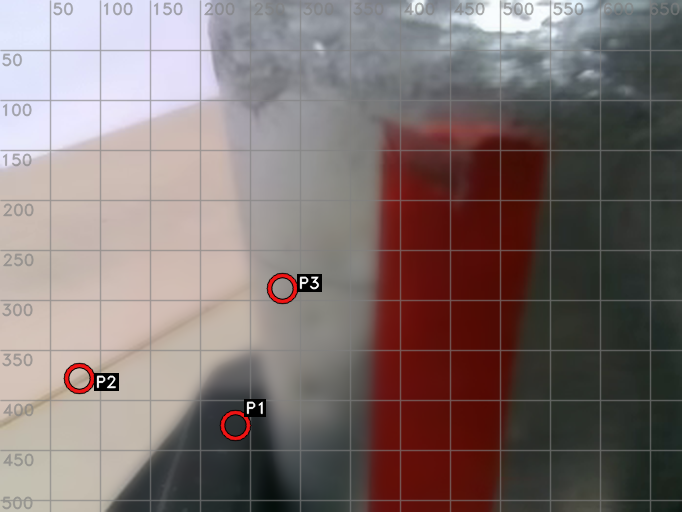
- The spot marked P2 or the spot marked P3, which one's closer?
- the spot marked P3
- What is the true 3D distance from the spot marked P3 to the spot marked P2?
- 27.5 cm
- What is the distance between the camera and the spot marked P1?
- 7.0 cm
